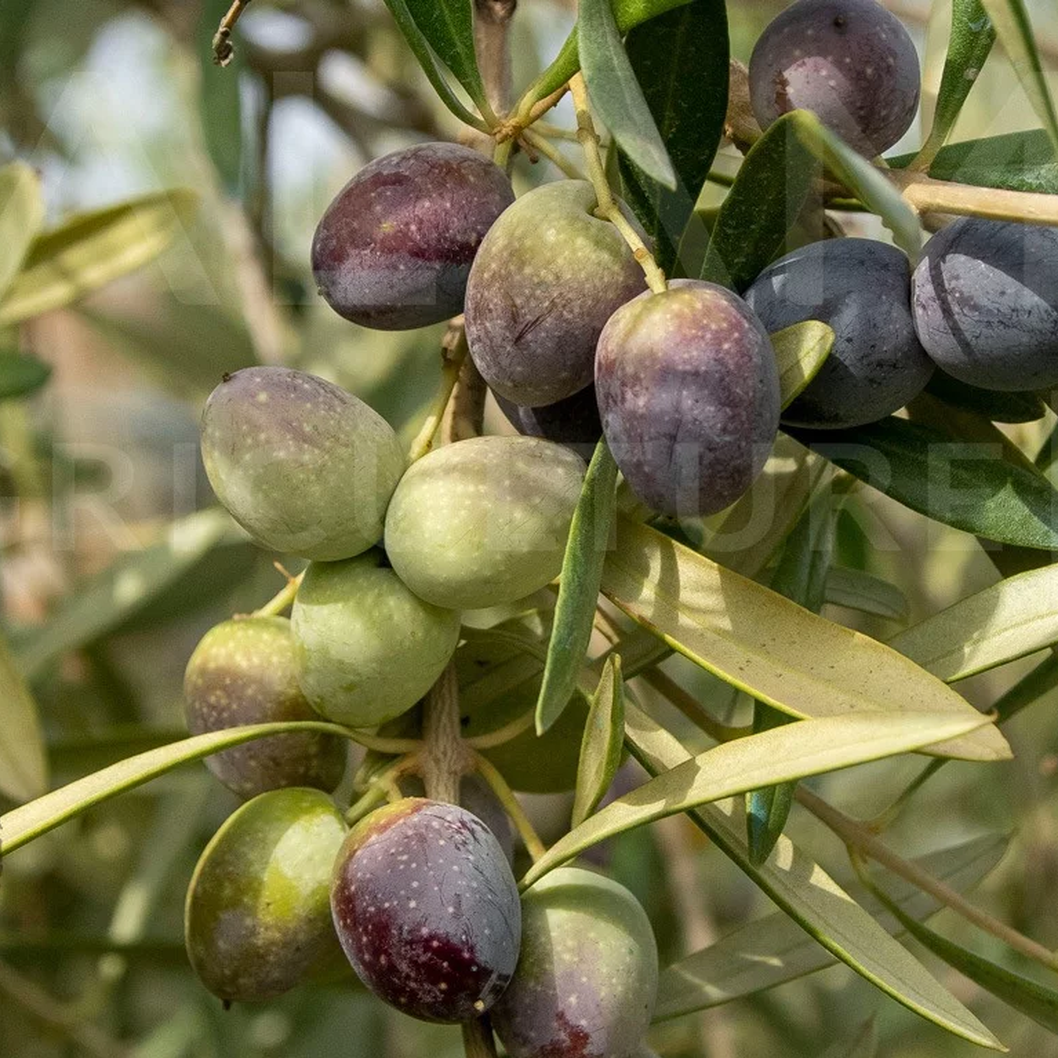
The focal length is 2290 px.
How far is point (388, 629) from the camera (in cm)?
23.0
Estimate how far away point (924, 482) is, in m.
0.235
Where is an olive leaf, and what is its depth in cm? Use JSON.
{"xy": [57, 814], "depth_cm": 22.0}
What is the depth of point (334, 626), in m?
0.232
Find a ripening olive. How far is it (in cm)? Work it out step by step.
Location: (687, 396)
Edges: (679, 280), (695, 513)
Span in the image = √((695 - 679)² + (513 - 280)²) = 234 px
Real span ≈ 2.1 cm
Distance = focal length · real span / span in the image = 2290 · 2.1 / 234 = 20.6 cm
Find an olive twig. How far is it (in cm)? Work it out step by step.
Location: (607, 191)
Edges: (570, 82), (654, 290)
Span in the image = √((654 - 570)² + (290 - 82)²) = 224 px
Real span ≈ 2.2 cm
Distance = focal length · real span / span in the image = 2290 · 2.2 / 224 = 22.5 cm
